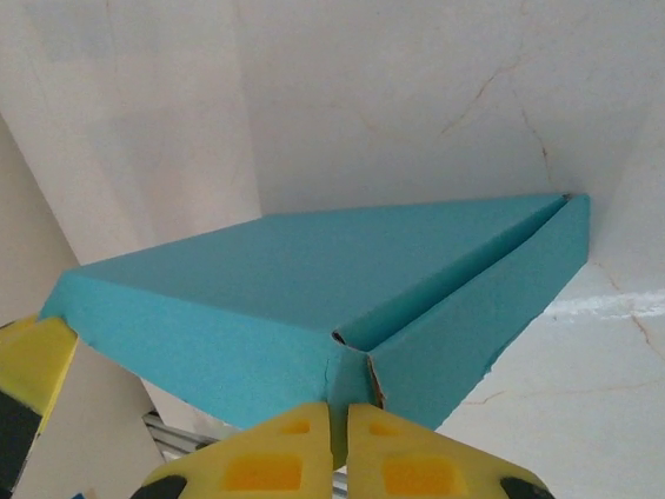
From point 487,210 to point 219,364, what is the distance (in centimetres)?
11.3

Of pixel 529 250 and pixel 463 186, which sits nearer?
pixel 529 250

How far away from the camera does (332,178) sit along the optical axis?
0.836ft

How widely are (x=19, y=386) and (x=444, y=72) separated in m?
0.22

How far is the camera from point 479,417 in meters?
0.25

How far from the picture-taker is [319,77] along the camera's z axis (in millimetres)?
234

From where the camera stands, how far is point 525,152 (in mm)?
178

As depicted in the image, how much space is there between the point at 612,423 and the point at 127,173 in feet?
1.38

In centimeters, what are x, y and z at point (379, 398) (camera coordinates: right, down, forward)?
(1.0, 3.1, 9.6)

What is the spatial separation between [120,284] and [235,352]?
2.98 inches

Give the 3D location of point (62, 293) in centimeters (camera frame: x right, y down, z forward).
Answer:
(-12.4, 2.0, 21.2)

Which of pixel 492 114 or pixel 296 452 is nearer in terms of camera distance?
pixel 296 452

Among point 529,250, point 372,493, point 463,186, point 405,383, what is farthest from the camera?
point 463,186

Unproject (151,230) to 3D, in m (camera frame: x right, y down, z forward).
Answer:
(-0.176, -0.019, 0.449)

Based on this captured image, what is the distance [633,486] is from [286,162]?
23.7 cm

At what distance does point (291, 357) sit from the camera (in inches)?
3.96

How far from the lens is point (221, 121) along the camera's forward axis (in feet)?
1.00

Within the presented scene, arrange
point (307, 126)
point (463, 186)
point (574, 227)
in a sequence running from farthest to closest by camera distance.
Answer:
point (307, 126), point (463, 186), point (574, 227)

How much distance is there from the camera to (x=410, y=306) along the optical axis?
0.11 metres

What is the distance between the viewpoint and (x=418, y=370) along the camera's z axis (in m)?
0.10

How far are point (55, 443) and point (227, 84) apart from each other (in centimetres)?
66.3

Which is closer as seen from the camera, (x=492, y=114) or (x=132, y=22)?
(x=492, y=114)

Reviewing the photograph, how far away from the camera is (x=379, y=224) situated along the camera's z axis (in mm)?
196
